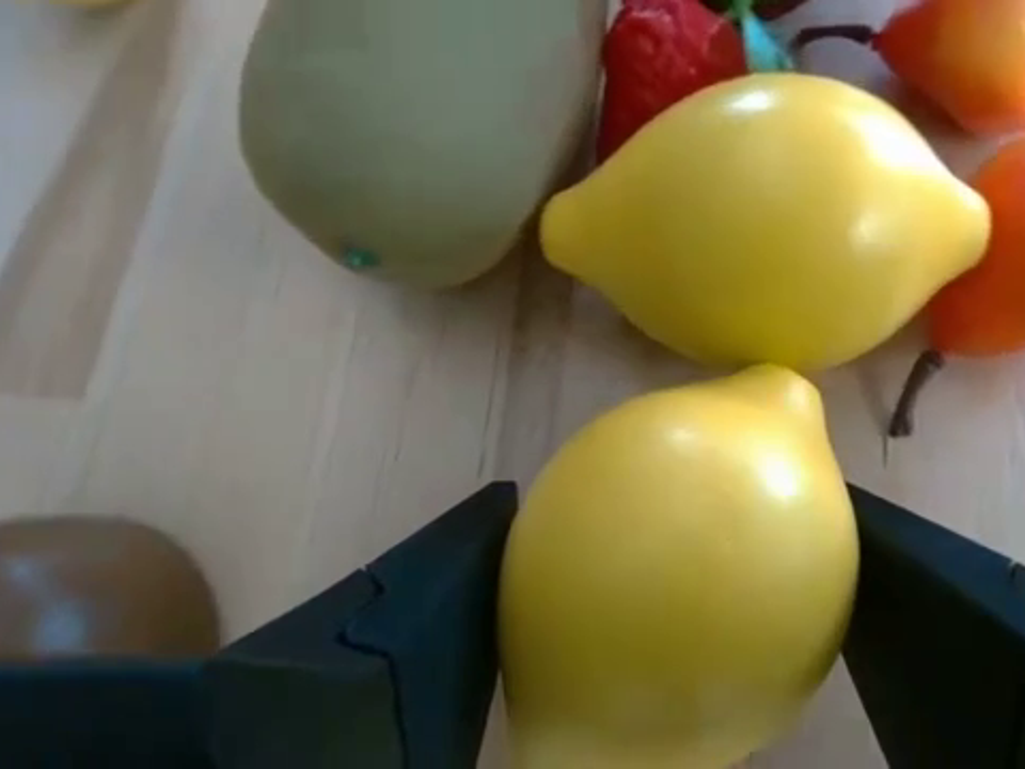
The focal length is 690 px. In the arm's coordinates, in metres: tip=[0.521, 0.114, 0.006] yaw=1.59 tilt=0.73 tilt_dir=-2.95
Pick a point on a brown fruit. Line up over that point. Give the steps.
Brown fruit: pixel (52, 588)
Going straight down, the gripper lands at: (675, 500)
Gap right in the image ≈ -0.087 m
Gap up in the image ≈ -0.014 m
Image right, in the arm's axes = (cos(yaw), sin(yaw)) = (cos(1.59), sin(1.59)) = (-0.019, 1.000)
Image up, in the arm's axes = (-sin(yaw), cos(yaw)) = (-1.000, -0.019)
Move = gap right × image right + gap up × image up = -0.087 × (-0.019, 1.000) + (-0.014) × (-1.000, -0.019) = (0.016, -0.087) m
Goal = tip + move = (0.521, 0.114) + (0.016, -0.087) = (0.537, 0.027) m
Distance to move = √(0.016² + (-0.087)²) = 0.088 m
Lined up before moving (within 0.02 m)? 0.088 ≥ 0.02, so no
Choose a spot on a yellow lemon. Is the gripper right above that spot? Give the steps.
Yellow lemon: pixel (677, 560)
Going straight down, the gripper lands at: (675, 500)
Gap right in the image ≈ 0.002 m
Gap up in the image ≈ -0.013 m
Image right, in the arm's axes = (cos(yaw), sin(yaw)) = (cos(1.59), sin(1.59)) = (-0.019, 1.000)
Image up, in the arm's axes = (-sin(yaw), cos(yaw)) = (-1.000, -0.019)
Move = gap right × image right + gap up × image up = 0.002 × (-0.019, 1.000) + (-0.013) × (-1.000, -0.019) = (0.013, 0.002) m
Goal = tip + move = (0.521, 0.114) + (0.013, 0.002) = (0.534, 0.116) m
Distance to move = √(0.013² + 0.002²) = 0.013 m
Lined up (within 0.02 m)? 0.013 < 0.02, so yes
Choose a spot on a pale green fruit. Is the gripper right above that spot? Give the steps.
Pale green fruit: pixel (417, 129)
Going straight down, the gripper lands at: (675, 500)
Gap right in the image ≈ -0.033 m
Gap up in the image ≈ 0.047 m
Image right, in the arm's axes = (cos(yaw), sin(yaw)) = (cos(1.59), sin(1.59)) = (-0.019, 1.000)
Image up, in the arm's axes = (-sin(yaw), cos(yaw)) = (-1.000, -0.019)
Move = gap right × image right + gap up × image up = -0.033 × (-0.019, 1.000) + 0.047 × (-1.000, -0.019) = (-0.046, -0.034) m
Goal = tip + move = (0.521, 0.114) + (-0.046, -0.034) = (0.475, 0.080) m
Distance to move = √((-0.046)² + (-0.034)²) = 0.057 m
Lined up (within 0.02 m)? 0.057 ≥ 0.02, so no
